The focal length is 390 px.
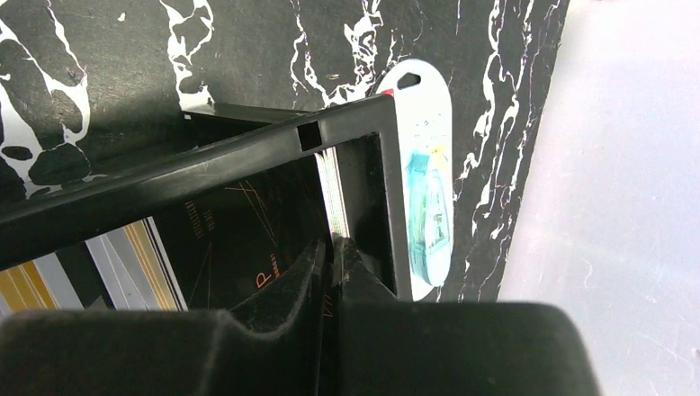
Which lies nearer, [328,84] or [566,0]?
[328,84]

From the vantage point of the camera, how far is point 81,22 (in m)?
0.129

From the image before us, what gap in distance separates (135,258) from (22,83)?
70mm

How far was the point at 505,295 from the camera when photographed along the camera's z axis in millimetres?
417

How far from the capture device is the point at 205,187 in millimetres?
89

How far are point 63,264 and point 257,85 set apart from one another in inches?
4.03

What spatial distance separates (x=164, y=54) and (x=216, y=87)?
23 mm

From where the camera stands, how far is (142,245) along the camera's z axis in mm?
153

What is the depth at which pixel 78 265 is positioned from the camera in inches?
5.46

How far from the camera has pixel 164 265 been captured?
0.524 feet

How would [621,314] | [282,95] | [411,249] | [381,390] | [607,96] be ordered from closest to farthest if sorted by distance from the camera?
[381,390], [282,95], [411,249], [621,314], [607,96]

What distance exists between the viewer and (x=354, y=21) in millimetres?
203

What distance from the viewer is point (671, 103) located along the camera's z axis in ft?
1.109

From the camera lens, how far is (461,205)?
0.309m

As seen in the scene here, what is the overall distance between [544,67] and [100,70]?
35.1cm

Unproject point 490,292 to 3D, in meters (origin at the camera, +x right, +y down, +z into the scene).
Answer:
(0.137, 0.092, 0.380)

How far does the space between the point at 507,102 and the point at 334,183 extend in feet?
0.819

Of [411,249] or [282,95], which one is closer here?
[282,95]

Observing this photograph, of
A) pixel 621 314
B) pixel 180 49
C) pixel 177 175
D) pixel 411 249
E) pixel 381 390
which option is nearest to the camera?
pixel 381 390

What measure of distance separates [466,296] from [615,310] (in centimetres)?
14.1

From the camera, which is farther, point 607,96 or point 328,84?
point 607,96

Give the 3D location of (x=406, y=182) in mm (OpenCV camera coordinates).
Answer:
(36, -10, 253)

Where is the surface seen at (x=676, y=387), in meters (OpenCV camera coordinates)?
(0.270, 0.157, 0.320)
